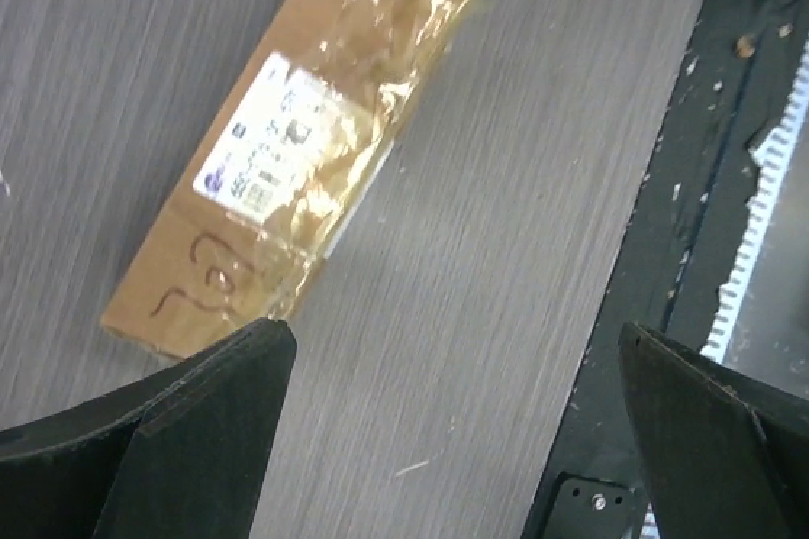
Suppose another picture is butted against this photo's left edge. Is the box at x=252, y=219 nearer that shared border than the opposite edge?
yes
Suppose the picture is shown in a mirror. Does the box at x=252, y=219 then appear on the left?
no
